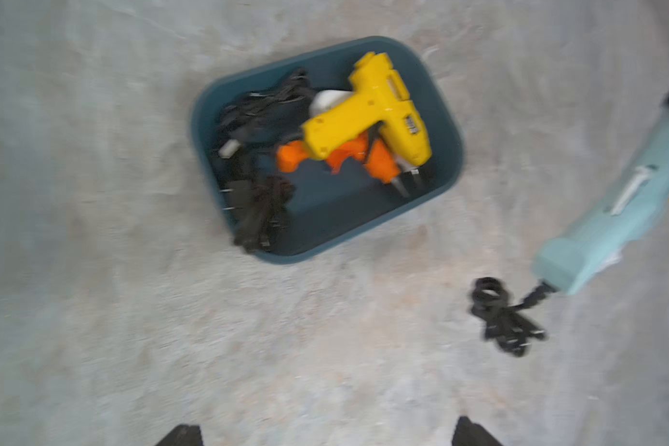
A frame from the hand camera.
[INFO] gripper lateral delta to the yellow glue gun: right 4.9 centimetres
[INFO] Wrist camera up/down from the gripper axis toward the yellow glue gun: up
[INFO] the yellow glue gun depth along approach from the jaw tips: 28.2 centimetres
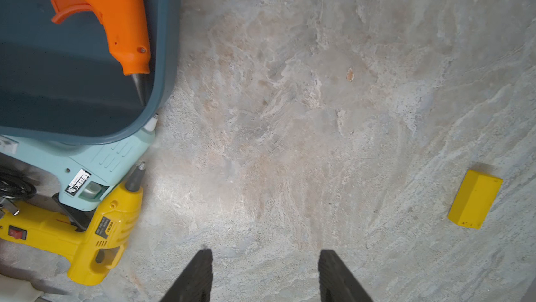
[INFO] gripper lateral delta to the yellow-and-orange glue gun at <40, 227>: left 21.9 centimetres
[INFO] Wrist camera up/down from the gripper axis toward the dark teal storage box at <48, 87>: up
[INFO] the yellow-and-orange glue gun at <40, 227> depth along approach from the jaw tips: 8.6 centimetres
